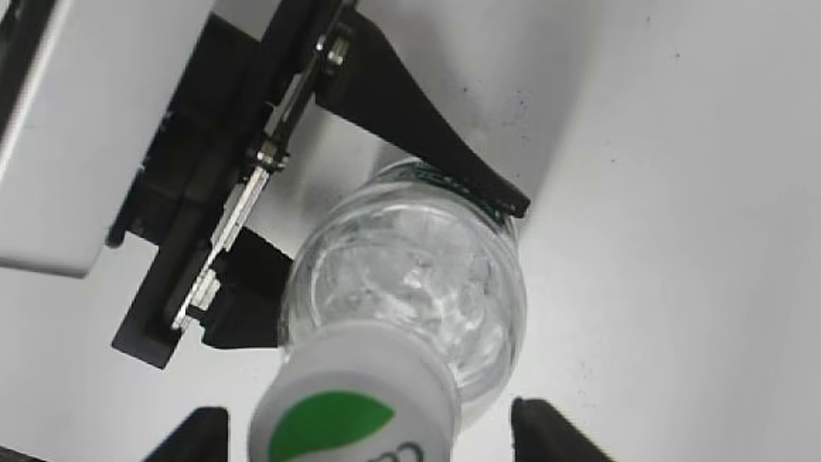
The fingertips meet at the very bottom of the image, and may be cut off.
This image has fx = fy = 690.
Question: on the wrist cam picture how far up or down is the white cap at (353, 432) from where the fingers aim
Answer: Up: 0.7in.

Question: In the left-right direction, how far is the white cap at (353, 432) from the fingers?
Answer: Left: 0.1in.

Question: Report the depth value at the white cap at (353, 432).
Answer: Around 3.8in.

